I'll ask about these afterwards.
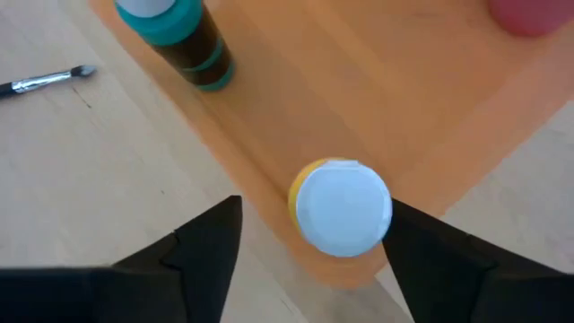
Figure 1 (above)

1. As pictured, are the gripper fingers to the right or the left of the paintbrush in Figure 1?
right
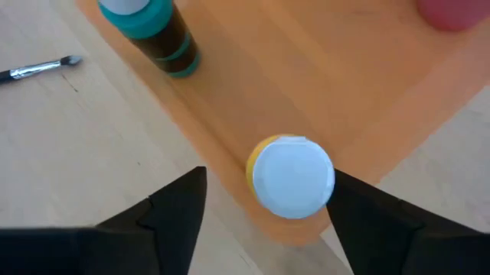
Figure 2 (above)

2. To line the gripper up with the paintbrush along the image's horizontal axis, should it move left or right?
left
